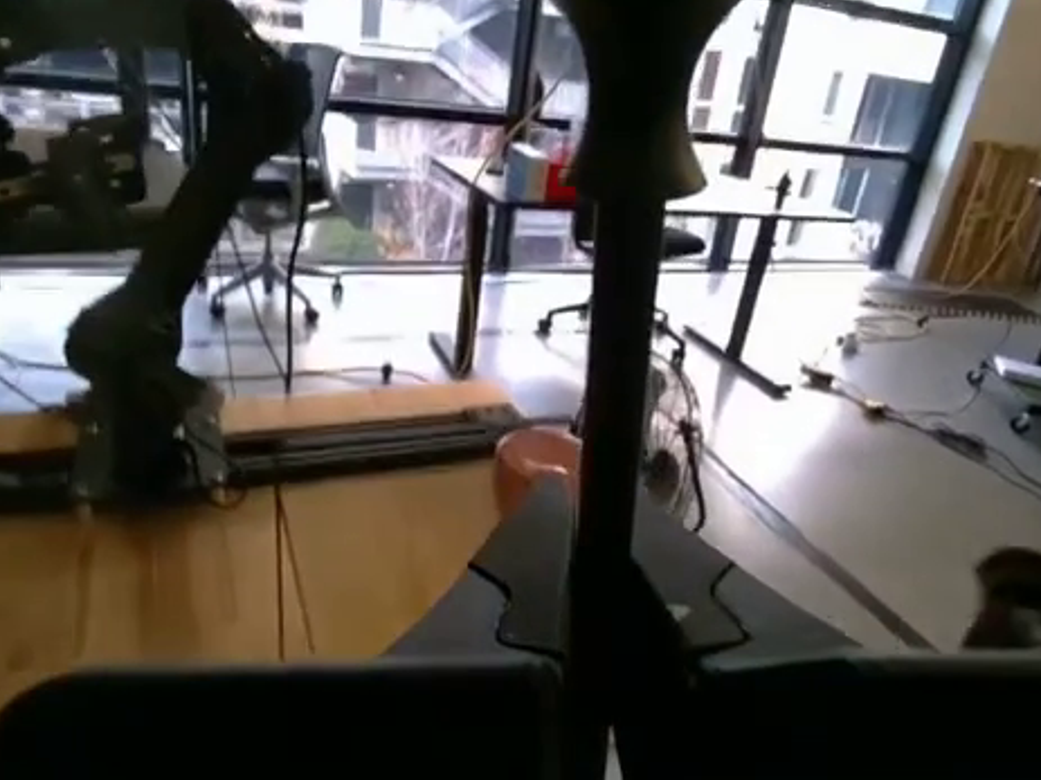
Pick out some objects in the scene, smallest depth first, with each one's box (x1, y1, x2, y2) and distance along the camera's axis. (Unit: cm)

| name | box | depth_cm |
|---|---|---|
| red box | [544, 160, 578, 205] | 232.9 |
| white desk | [429, 155, 854, 398] | 297.7 |

